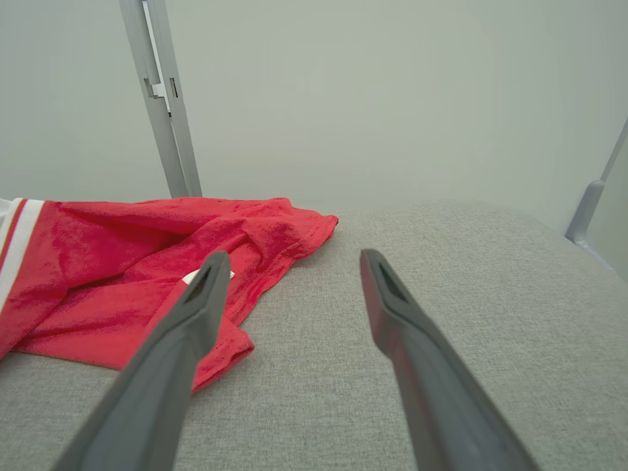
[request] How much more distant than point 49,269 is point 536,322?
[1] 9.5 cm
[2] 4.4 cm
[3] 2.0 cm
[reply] [2] 4.4 cm
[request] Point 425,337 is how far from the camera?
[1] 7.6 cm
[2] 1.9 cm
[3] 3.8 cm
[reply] [1] 7.6 cm
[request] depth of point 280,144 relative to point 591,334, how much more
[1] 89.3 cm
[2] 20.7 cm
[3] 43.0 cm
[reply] [3] 43.0 cm
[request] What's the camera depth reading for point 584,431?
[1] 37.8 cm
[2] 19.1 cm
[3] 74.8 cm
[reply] [2] 19.1 cm
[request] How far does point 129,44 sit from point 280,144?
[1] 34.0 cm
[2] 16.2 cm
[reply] [1] 34.0 cm
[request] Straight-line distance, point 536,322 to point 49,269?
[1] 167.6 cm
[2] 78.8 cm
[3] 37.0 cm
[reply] [3] 37.0 cm
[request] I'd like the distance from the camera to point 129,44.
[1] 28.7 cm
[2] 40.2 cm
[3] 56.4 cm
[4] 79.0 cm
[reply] [3] 56.4 cm
